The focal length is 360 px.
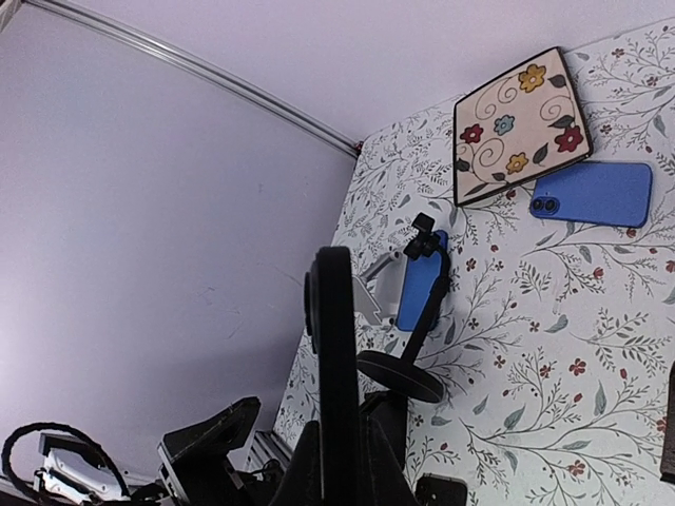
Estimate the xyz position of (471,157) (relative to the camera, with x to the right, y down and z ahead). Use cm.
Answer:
(19.3, -13.7, 48.8)

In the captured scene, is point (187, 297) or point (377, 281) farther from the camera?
point (187, 297)

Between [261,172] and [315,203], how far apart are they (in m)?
0.153

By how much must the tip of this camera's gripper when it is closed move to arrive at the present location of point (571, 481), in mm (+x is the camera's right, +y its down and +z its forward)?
(207, 154, 136)

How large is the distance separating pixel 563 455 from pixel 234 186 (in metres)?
0.748

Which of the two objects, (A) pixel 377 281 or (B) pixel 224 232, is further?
(B) pixel 224 232

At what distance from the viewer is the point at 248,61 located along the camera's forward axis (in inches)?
26.36

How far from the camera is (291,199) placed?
32.49 inches

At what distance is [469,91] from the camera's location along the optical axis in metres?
0.564

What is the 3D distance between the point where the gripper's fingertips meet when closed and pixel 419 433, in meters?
0.369

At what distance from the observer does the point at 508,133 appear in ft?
1.453

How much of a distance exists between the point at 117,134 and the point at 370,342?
0.645 metres

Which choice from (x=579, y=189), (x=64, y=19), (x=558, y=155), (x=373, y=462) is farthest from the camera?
(x=64, y=19)

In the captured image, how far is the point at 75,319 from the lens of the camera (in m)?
0.576

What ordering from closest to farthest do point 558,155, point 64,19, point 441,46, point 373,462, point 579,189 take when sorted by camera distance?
point 373,462
point 579,189
point 558,155
point 441,46
point 64,19

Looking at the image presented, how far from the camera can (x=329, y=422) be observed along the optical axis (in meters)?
0.068

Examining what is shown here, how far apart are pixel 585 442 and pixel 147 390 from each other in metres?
0.754

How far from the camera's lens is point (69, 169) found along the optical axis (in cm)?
57.2

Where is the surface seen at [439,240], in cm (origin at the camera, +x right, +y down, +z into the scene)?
(13.6, -1.4, 47.6)

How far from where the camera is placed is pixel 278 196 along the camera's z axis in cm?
81.1

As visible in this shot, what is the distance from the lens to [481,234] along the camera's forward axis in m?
0.442

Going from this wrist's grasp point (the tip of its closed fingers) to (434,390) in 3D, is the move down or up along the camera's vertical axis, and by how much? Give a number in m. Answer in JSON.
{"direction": "down", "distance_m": 0.094}

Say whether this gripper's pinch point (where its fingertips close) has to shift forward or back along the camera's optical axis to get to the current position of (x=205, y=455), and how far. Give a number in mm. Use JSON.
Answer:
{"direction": "forward", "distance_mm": 128}

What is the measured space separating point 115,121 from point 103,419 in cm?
62.7

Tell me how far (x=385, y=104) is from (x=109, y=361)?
775 mm

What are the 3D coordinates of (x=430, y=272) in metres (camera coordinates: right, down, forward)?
(0.128, 0.029, 0.489)

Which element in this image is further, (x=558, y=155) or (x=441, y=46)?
(x=441, y=46)
